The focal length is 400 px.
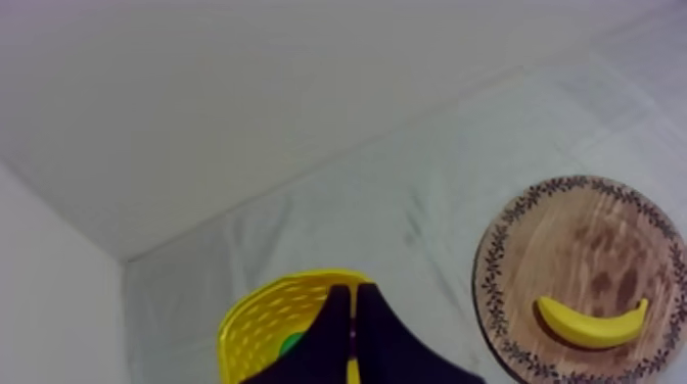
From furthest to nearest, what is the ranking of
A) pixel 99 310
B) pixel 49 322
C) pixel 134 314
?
pixel 134 314 > pixel 99 310 > pixel 49 322

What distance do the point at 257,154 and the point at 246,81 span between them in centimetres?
13.4

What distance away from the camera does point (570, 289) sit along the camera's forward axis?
0.44 m

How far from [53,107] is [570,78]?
35.19 inches

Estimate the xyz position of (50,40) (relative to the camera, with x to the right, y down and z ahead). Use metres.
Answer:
(-0.413, -0.221, 0.413)

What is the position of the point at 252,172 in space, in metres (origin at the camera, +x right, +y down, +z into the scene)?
(-0.156, -0.042, 0.665)

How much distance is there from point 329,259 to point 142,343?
0.37 meters

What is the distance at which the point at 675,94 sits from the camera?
1.712ft

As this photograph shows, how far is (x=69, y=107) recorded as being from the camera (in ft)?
1.60

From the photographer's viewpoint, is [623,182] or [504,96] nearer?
[623,182]

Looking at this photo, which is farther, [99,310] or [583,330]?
[99,310]

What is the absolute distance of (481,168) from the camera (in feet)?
1.96

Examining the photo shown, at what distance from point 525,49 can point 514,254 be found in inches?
15.06

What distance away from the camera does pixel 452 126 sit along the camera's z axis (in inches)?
26.15

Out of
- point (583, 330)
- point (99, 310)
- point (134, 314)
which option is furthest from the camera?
point (134, 314)

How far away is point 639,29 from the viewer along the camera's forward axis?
63.5 cm

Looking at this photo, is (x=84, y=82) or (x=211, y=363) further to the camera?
(x=211, y=363)

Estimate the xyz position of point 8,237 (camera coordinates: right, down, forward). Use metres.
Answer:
(-0.520, 0.064, 0.448)

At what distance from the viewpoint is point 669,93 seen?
1.736 feet

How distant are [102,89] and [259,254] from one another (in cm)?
36.7

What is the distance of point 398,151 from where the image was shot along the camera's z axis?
0.67 meters

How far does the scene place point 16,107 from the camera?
450 millimetres

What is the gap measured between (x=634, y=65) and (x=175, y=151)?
86.4 centimetres
